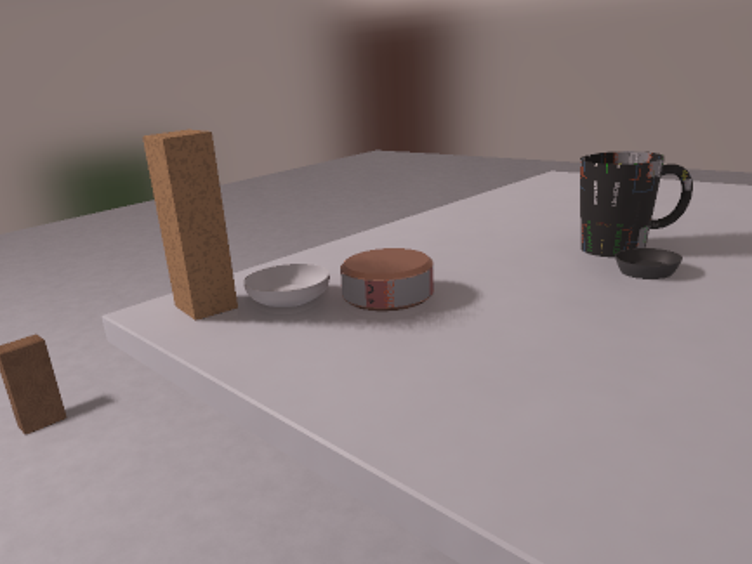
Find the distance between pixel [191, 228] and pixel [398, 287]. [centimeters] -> 18.7
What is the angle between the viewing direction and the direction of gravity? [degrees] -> 71
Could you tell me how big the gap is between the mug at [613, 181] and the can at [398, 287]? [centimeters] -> 18.2
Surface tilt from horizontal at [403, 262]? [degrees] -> 1
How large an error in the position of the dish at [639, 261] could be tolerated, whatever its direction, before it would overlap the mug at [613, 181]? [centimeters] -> 1.7
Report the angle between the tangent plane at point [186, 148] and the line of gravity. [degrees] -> 0
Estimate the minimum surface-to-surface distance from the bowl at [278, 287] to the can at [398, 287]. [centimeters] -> 1.1
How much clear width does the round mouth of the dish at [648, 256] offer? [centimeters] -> 5.3
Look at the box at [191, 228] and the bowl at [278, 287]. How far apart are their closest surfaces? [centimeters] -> 0.9
